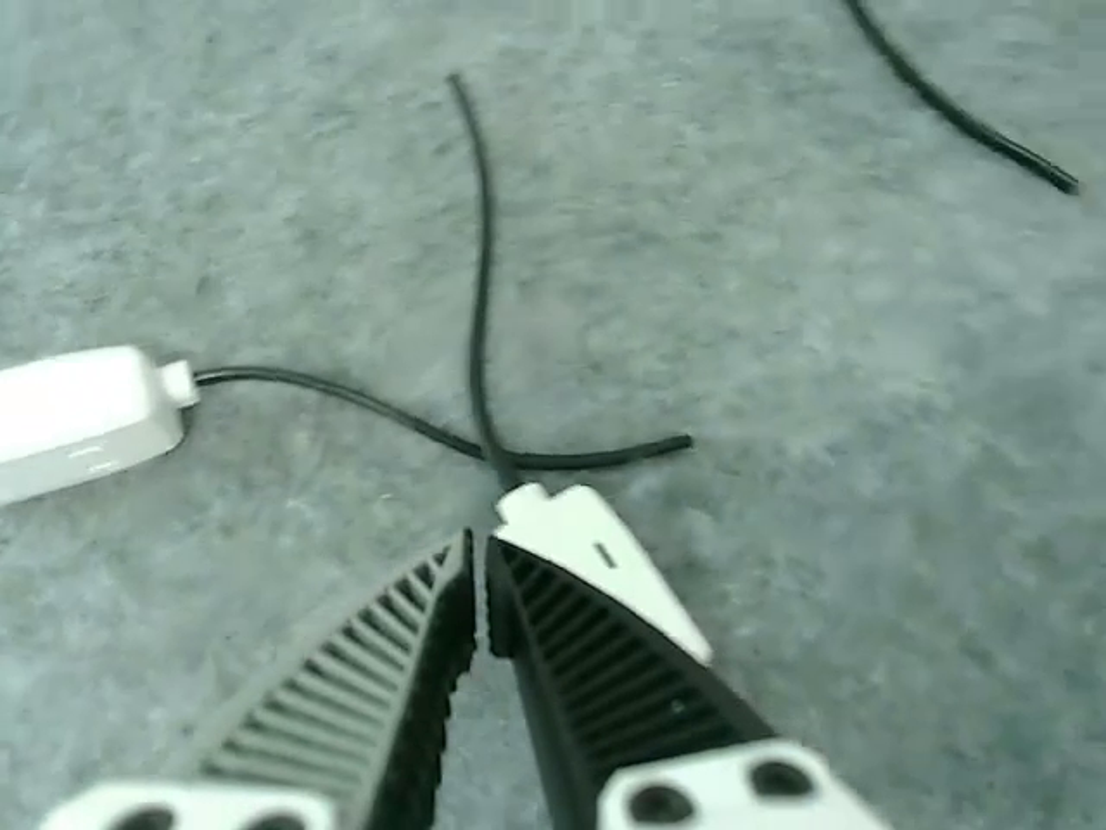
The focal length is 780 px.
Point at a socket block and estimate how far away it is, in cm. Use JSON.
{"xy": [87, 417], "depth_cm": 17.5}
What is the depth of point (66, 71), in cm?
24.4
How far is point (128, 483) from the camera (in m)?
0.20
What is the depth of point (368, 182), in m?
0.23
